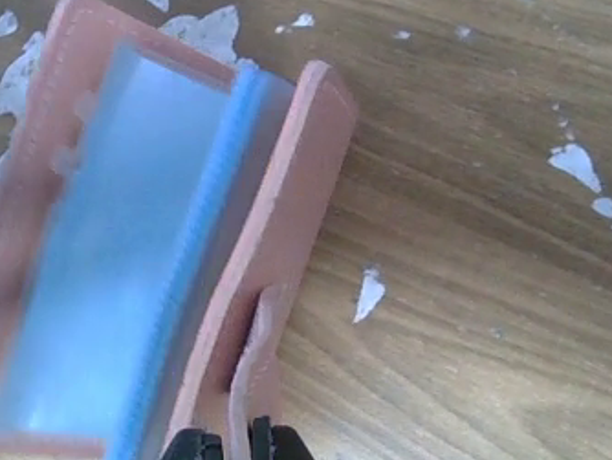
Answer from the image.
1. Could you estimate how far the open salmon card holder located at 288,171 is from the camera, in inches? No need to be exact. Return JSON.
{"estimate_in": 5}
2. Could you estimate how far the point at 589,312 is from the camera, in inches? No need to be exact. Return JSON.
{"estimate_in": 7}
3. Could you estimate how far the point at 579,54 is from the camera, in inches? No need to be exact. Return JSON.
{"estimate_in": 7}
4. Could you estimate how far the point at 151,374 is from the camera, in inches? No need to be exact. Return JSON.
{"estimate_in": 6}
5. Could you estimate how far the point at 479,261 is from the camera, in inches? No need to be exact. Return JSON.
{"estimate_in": 7}
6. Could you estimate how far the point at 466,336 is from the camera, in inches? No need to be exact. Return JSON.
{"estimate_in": 7}
